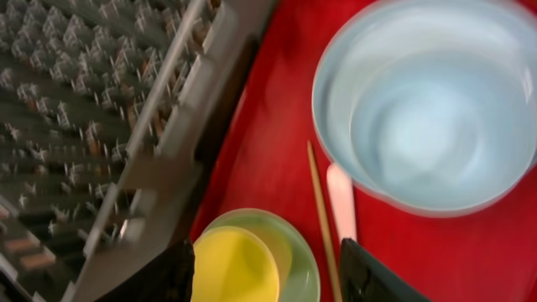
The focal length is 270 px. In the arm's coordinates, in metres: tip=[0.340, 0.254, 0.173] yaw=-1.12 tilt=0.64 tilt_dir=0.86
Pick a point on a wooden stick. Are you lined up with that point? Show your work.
Wooden stick: at (317, 189)
Going straight down, the gripper lands at: (318, 212)
Offset right in the picture ≈ -0.001 m
Offset up in the picture ≈ 0.023 m
Picture right, in the arm's axes = (cos(yaw), sin(yaw)) = (cos(-1.12), sin(-1.12)) = (0.436, -0.900)
Picture up, in the arm's axes = (-sin(yaw), cos(yaw)) = (0.900, 0.436)
Move = offset right × picture right + offset up × picture up = -0.001 × (0.436, -0.900) + 0.023 × (0.900, 0.436) = (0.020, 0.011) m
New position = tip + move = (0.340, 0.254) + (0.020, 0.011) = (0.360, 0.265) m
Distance to move = √(0.020² + 0.011²) = 0.023 m
Lined up (within 0.02 m)? 0.023 ≥ 0.02, so no
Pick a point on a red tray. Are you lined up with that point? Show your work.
Red tray: at (465, 257)
Going straight down, the gripper lands at: (318, 212)
Offset right in the picture ≈ 0.121 m
Offset up in the picture ≈ -0.033 m
Picture right, in the arm's axes = (cos(yaw), sin(yaw)) = (cos(-1.12), sin(-1.12)) = (0.436, -0.900)
Picture up, in the arm's axes = (-sin(yaw), cos(yaw)) = (0.900, 0.436)
Move = offset right × picture right + offset up × picture up = 0.121 × (0.436, -0.900) + (-0.033) × (0.900, 0.436) = (0.023, -0.123) m
New position = tip + move = (0.340, 0.254) + (0.023, -0.123) = (0.363, 0.131) m
Distance to move = √(0.023² + (-0.123)²) = 0.125 m
Lined up (within 0.02 m)? 0.125 ≥ 0.02, so no
